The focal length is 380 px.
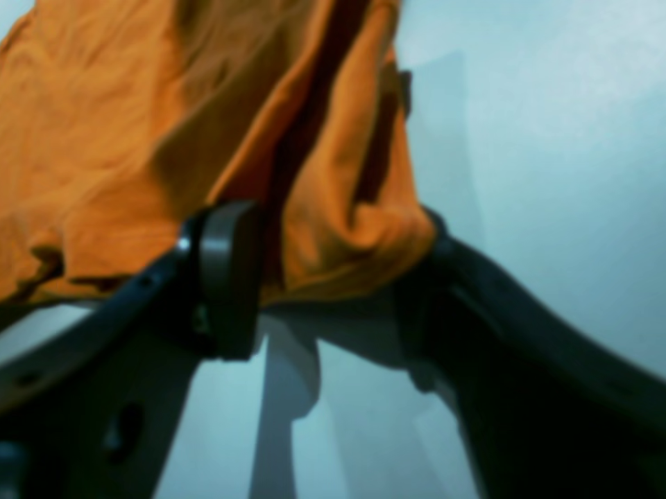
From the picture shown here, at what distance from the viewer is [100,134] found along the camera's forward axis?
19.9 centimetres

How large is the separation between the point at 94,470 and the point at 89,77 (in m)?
0.228

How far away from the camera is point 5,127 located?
0.269 metres

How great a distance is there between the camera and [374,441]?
12.5 cm

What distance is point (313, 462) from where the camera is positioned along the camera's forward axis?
0.438 feet

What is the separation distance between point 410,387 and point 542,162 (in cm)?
7.9

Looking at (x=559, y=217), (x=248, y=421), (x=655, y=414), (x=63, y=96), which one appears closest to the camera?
(x=655, y=414)

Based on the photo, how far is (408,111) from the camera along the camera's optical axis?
0.134 m

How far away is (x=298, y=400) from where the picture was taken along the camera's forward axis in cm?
14.0

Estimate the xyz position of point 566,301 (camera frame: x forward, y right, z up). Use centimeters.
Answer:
(10.5, 6.4, -1.4)

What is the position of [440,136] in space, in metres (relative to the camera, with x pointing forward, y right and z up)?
(0.127, 0.035, 0.037)

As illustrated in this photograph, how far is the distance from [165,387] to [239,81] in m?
0.098

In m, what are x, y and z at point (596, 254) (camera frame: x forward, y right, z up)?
(0.103, 0.070, -0.001)

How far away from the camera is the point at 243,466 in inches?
5.82

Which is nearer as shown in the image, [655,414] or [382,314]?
[655,414]

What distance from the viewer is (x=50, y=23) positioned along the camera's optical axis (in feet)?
0.823

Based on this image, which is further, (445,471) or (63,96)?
(63,96)

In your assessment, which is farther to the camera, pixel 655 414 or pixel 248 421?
pixel 248 421

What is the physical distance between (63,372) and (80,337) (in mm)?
11

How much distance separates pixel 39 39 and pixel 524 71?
0.311 meters

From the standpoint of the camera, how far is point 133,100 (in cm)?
18.8

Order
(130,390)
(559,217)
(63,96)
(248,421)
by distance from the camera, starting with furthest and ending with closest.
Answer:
(63,96)
(248,421)
(559,217)
(130,390)
